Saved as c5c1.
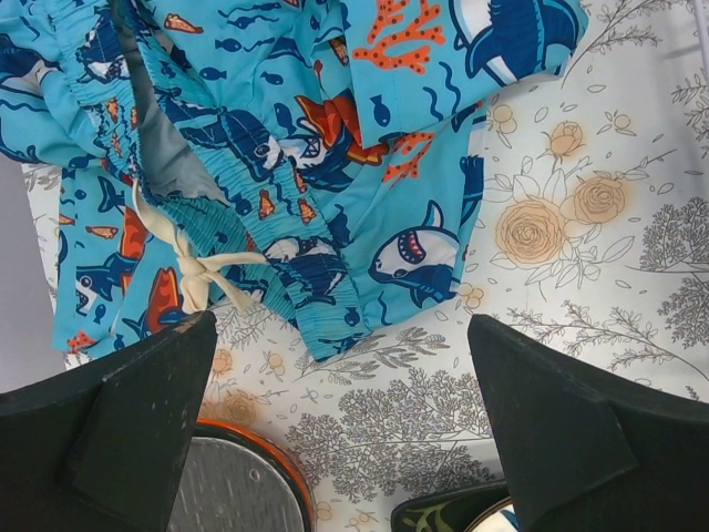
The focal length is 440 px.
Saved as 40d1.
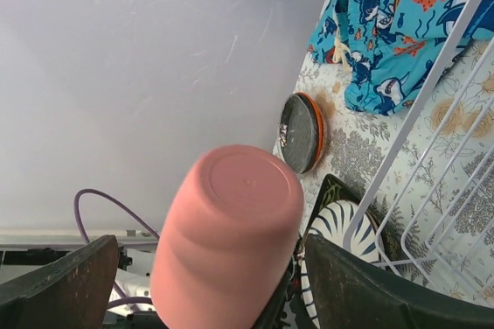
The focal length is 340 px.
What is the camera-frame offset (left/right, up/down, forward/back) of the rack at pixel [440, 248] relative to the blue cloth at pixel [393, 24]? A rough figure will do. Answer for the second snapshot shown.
5 centimeters right / 25 centimeters down / 0 centimeters back.
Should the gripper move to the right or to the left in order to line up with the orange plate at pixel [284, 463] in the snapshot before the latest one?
Left.
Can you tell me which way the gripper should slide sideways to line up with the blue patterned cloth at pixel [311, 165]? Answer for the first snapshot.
Left.
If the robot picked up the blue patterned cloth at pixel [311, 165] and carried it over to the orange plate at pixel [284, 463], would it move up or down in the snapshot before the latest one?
Down.
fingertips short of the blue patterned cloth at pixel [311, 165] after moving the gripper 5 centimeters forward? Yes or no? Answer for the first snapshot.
Yes.
